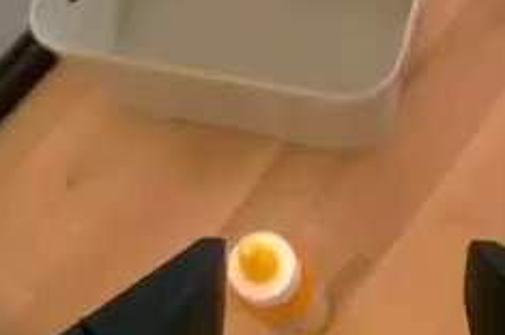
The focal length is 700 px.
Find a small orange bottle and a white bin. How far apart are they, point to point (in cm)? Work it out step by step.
Small orange bottle: at (276, 284), depth: about 26.7 cm
White bin: at (237, 22), depth: about 43.2 cm
Difference in the image plane: about 13.3 cm
Depth difference = 43.2 - 26.7 = 16.5 cm
Distance = sqrt(difference in the image plane^2 + depth difference^2) = sqrt(13.3^2 + 16.5^2) = 21.2 cm
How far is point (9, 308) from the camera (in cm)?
38.7
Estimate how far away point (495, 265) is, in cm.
9.4
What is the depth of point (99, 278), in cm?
38.5
